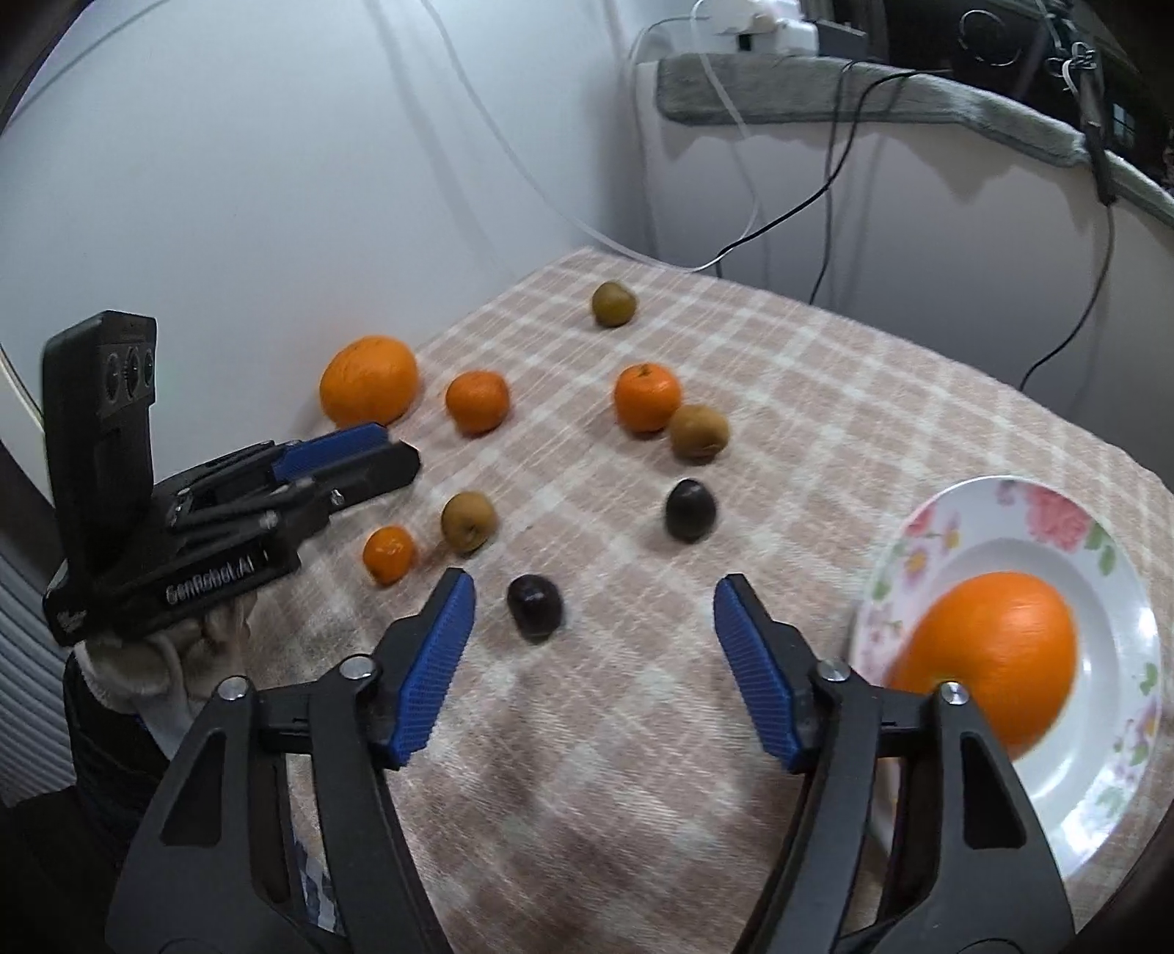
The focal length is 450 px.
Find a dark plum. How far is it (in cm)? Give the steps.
Position in the image: (536, 607)
Opposite edges: (523, 575), (550, 636)
Size in the image = √((550 - 523)² + (636 - 575)²) = 67 px
Physical size ≈ 2.6 cm
Distance from the camera = focal length · physical size / size in the image = 450 · 2.6 / 67 = 17.5 cm
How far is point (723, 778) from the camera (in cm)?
12.2
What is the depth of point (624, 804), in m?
0.122
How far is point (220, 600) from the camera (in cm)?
9.7
